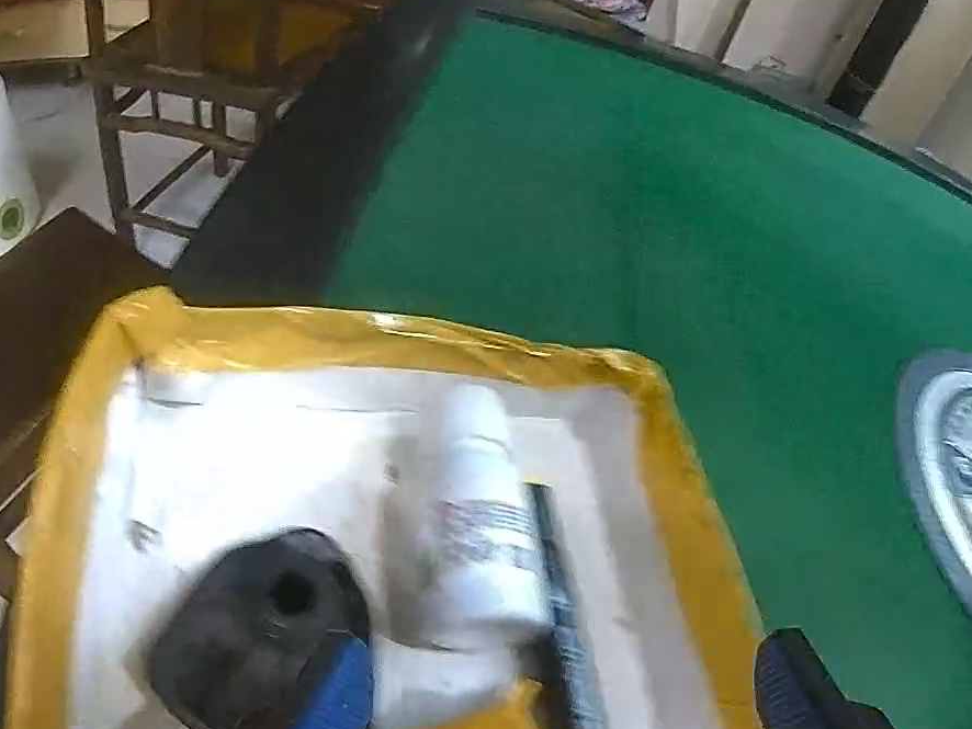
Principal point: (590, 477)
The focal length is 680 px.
- Identify the green felt and give its position relative to the camera as x, y, z in mm, using the axes x right, y down, z forward.
= (4, -151, 350)
- Report x, y, z in mm for the white bottle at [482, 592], relative to the camera, with axes x right, y down, z forward.
= (-21, 33, 175)
